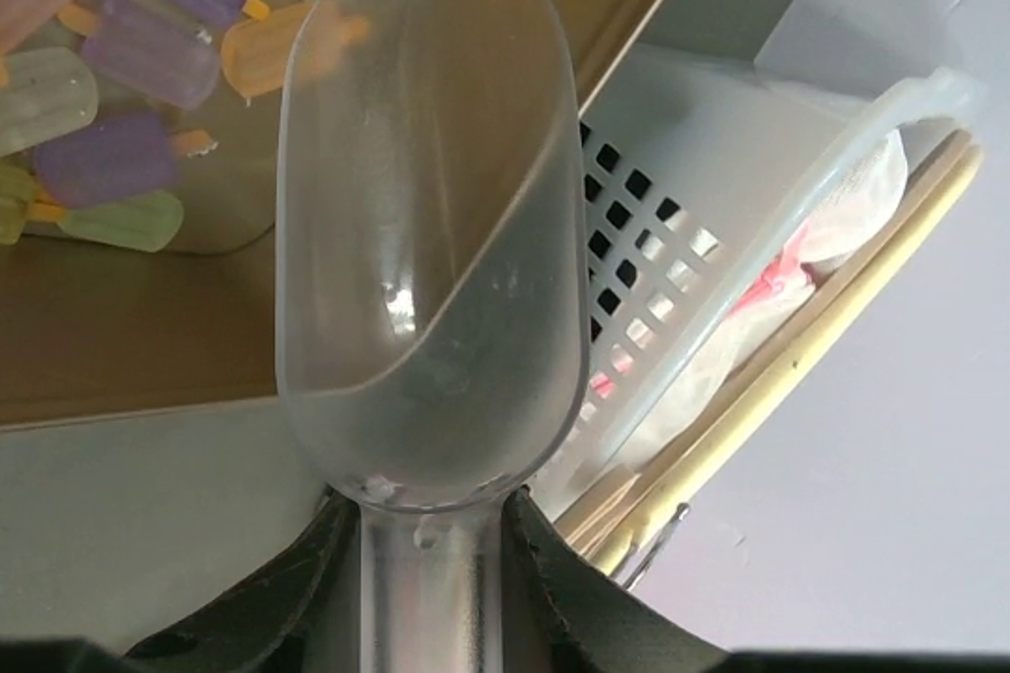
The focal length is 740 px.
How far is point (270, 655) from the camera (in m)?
0.07
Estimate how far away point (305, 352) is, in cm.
13.0
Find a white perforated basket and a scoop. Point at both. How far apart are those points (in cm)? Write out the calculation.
White perforated basket: pixel (709, 156), depth ≈ 19.4 cm
Scoop: pixel (431, 320), depth ≈ 13.2 cm
Gap across the image ≈ 8.8 cm
Depth gap = 19.4 - 13.2 = 6.2 cm
Distance = √(gap across the image² + depth gap²) = √(8.8² + 6.2²) = 10.8 cm
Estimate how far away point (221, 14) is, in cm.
14.7
